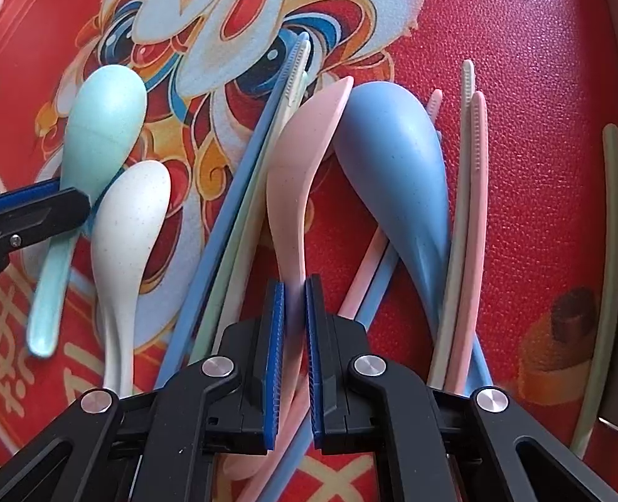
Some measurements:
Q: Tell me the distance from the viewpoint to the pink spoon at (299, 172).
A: 0.118 meters
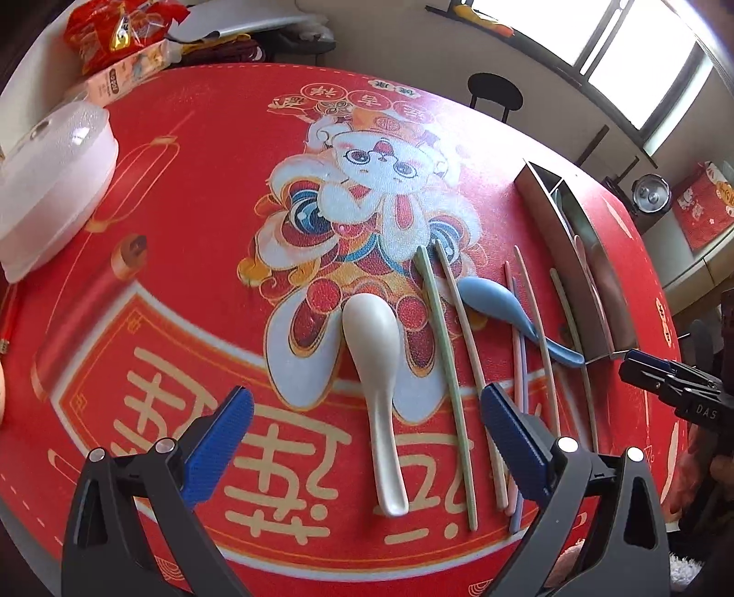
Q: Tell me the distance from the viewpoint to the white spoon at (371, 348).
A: 0.171 meters
